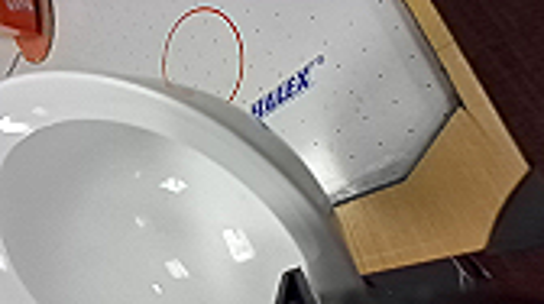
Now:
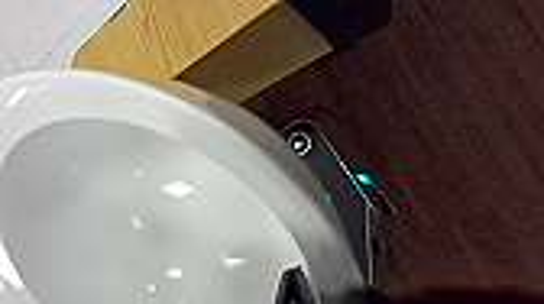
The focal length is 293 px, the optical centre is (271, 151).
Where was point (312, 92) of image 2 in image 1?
hidden
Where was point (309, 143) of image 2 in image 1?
hidden
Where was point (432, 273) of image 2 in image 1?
out of view
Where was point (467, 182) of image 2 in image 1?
out of view
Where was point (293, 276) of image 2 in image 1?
on the gripper
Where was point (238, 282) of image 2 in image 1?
out of view
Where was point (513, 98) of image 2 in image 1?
out of view
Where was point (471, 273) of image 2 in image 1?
out of view
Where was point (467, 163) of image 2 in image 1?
out of view
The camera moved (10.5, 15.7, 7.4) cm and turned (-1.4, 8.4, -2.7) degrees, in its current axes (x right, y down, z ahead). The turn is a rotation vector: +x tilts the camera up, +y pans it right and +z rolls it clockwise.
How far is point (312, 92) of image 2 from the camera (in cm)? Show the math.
In image 1: hidden, so can't triangulate
Depth ≈ 95.8 cm
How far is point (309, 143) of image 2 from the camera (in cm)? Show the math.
In image 1: hidden, so can't triangulate
Depth ≈ 67.5 cm
